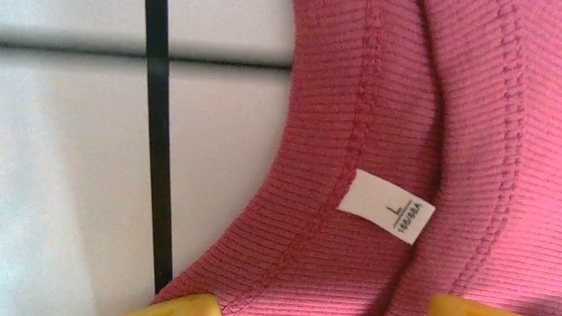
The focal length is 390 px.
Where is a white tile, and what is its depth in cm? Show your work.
Location: (228, 116)
Edges: (172, 170), (266, 174)
Span in the image = sqrt((266 - 172)**2 + (174 - 170)**2) = 94 px
Actual span ~ 1.9 cm
Distance from the camera = focal length * actual span / span in the image = 390 * 1.9 / 94 = 7.9 cm
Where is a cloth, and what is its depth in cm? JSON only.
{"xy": [464, 68], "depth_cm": 7.9}
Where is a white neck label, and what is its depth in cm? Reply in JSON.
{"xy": [373, 198], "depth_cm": 8.6}
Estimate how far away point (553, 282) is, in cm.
10.1
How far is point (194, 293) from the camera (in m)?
0.087
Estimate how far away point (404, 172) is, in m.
0.087
